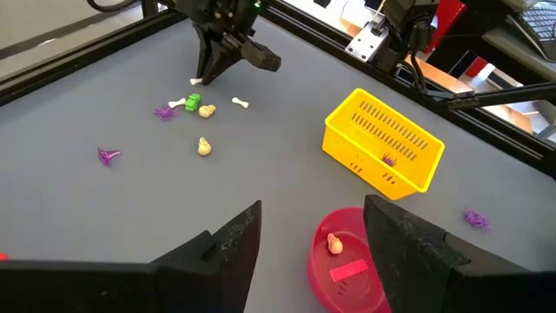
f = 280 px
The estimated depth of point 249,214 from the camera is 0.086m.
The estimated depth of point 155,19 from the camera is 0.475m.
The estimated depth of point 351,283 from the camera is 0.309m.
